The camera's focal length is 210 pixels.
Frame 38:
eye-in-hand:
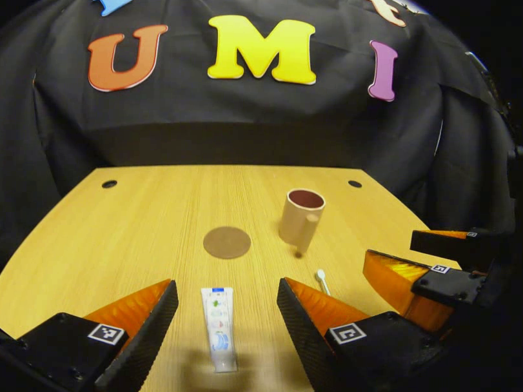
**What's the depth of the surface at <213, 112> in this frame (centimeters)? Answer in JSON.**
{"estimate_cm": 57.7}

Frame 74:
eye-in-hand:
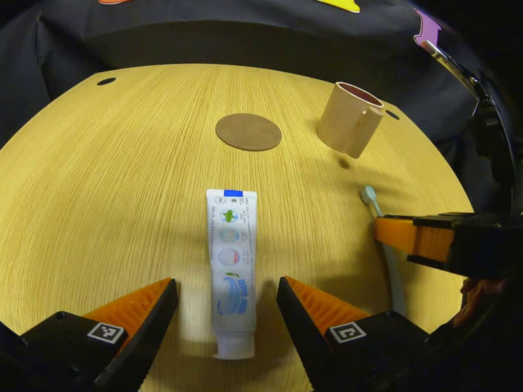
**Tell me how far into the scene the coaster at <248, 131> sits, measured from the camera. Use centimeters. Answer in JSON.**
{"estimate_cm": 26.5}

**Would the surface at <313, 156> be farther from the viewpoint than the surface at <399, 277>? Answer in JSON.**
{"estimate": true}

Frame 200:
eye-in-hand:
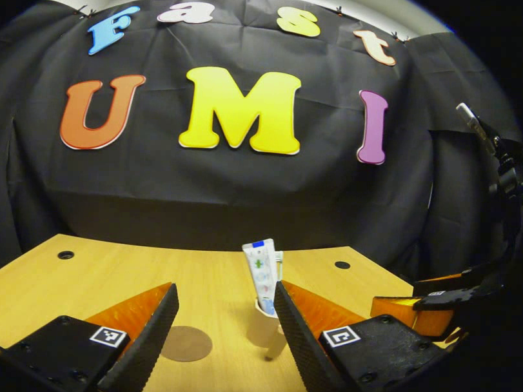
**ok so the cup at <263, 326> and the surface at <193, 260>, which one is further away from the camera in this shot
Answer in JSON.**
{"estimate": "surface at <193, 260>"}

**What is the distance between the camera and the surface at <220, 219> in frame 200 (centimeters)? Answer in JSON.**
{"estimate_cm": 59.4}

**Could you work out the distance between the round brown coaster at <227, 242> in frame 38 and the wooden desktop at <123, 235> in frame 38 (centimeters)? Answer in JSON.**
{"estimate_cm": 21.4}

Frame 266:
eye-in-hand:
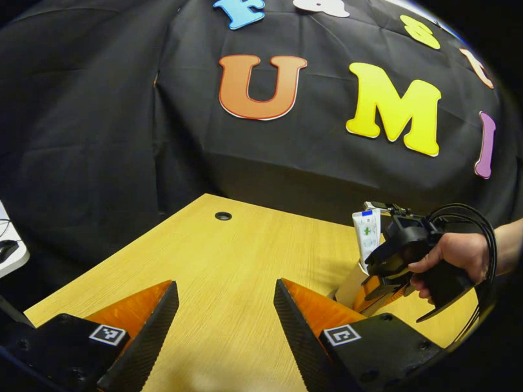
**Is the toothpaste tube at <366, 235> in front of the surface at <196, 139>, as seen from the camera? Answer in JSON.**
{"estimate": true}

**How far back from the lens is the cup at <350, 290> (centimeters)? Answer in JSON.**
{"estimate_cm": 32.8}

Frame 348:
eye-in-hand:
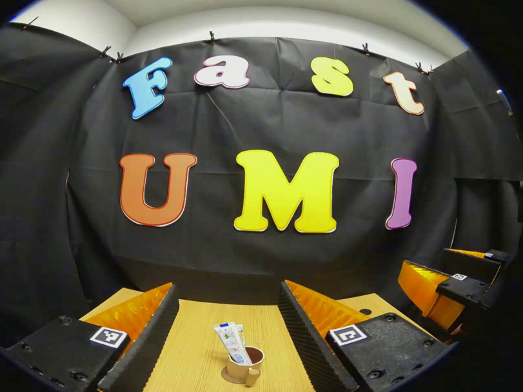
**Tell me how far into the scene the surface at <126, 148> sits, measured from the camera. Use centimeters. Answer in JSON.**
{"estimate_cm": 62.2}

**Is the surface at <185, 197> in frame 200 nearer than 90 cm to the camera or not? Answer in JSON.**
{"estimate": true}

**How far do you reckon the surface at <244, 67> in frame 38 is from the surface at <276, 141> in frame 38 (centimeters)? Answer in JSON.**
{"estimate_cm": 29.8}

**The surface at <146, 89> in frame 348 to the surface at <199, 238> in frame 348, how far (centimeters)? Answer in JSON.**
{"estimate_cm": 70.2}

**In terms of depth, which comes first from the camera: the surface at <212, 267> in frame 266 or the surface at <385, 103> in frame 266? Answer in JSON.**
{"estimate": "surface at <212, 267> in frame 266"}

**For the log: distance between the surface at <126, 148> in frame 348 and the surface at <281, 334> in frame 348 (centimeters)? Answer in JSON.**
{"estimate_cm": 88.6}

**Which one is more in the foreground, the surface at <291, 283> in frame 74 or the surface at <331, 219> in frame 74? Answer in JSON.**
{"estimate": "surface at <291, 283> in frame 74"}

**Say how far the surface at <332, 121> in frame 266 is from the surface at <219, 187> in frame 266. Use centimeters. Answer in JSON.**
{"estimate_cm": 46.8}

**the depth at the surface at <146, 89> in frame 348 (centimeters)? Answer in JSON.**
{"estimate_cm": 63.3}

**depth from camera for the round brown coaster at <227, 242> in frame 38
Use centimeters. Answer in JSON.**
{"estimate_cm": 37.0}

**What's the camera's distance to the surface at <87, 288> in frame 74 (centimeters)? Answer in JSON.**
{"estimate_cm": 11.0}

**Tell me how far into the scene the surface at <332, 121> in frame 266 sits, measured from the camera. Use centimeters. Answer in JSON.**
{"estimate_cm": 58.7}

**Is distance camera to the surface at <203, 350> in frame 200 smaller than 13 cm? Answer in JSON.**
{"estimate": false}

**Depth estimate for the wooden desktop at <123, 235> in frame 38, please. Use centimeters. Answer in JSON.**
{"estimate_cm": 33.9}

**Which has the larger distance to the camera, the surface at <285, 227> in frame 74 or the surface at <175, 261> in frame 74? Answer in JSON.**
{"estimate": "surface at <285, 227> in frame 74"}

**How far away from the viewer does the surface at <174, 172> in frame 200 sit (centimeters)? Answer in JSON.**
{"estimate_cm": 53.2}

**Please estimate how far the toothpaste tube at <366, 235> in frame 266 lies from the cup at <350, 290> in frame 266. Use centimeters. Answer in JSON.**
{"estimate_cm": 12.7}

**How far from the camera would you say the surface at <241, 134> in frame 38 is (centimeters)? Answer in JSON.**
{"estimate_cm": 63.4}

